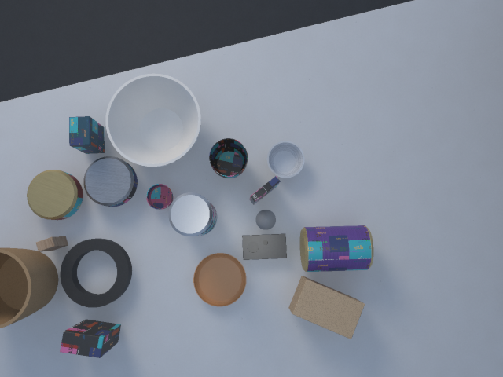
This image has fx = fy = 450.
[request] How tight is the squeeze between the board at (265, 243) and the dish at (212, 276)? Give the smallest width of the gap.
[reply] 0.006 m
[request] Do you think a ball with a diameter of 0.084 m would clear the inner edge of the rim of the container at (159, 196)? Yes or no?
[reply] no
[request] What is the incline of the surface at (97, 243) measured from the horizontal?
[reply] 1°
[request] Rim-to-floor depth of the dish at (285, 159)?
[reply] 0.024 m
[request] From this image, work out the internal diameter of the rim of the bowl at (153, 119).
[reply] 0.146 m
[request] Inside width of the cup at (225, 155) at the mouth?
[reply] 0.060 m
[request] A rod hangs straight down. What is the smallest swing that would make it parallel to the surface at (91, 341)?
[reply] 90°
